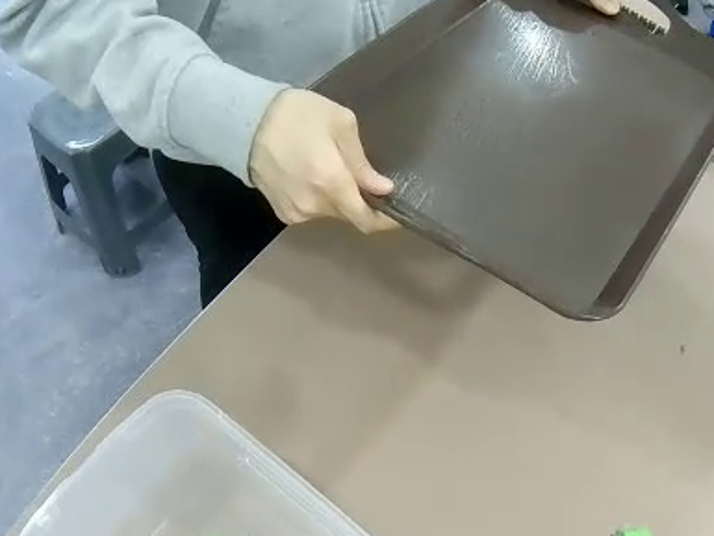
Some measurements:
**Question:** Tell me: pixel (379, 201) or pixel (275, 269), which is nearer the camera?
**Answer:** pixel (379, 201)

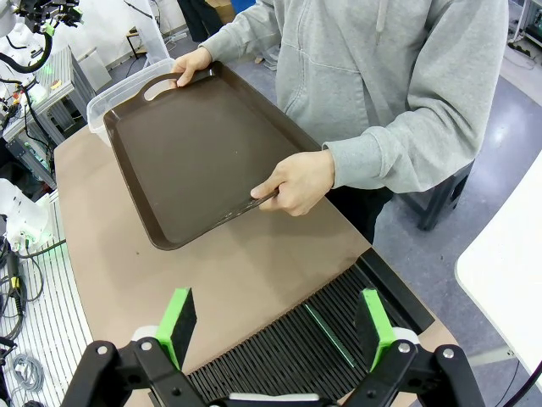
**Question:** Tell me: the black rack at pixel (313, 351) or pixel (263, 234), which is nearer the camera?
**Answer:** the black rack at pixel (313, 351)

